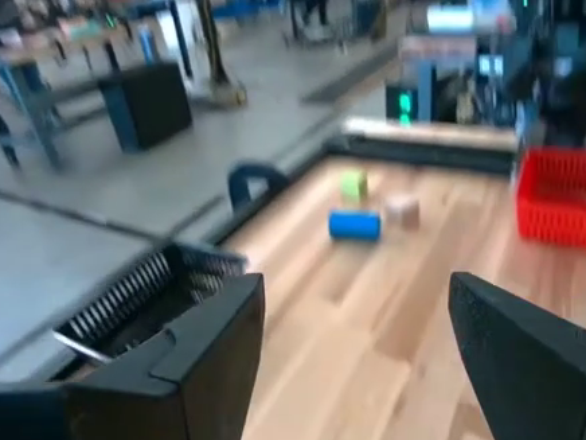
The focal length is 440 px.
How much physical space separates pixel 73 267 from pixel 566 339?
2.47 metres

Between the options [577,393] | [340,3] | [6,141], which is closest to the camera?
[577,393]

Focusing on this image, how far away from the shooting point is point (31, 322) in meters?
1.91

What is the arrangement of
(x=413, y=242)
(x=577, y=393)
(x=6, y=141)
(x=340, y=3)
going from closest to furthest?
(x=577, y=393), (x=413, y=242), (x=6, y=141), (x=340, y=3)

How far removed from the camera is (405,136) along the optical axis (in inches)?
30.09

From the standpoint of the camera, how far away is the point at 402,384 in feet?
1.16

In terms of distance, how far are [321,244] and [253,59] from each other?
17.922 ft

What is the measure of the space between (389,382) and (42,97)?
3904 mm

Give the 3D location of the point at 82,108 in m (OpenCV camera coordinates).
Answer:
(-2.073, -1.106, 4.445)

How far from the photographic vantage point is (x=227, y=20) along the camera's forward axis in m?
5.64

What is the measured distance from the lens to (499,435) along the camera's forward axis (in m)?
0.08

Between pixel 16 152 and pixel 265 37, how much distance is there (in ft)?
10.33

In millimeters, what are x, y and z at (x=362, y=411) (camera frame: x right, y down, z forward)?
(55, 150, 338)

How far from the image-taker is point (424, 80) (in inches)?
72.66

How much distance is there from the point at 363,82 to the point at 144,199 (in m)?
2.45

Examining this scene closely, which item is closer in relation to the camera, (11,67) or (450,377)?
(450,377)

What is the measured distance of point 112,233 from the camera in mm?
2483

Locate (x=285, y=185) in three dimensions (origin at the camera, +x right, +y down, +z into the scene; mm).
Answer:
(-10, -54, 681)

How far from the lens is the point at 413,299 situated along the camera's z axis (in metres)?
0.44

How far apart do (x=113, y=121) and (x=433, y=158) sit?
3180mm

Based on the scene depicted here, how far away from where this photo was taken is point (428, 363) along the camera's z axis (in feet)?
1.20

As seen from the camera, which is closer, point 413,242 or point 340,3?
point 413,242

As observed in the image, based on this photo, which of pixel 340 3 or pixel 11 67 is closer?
pixel 11 67
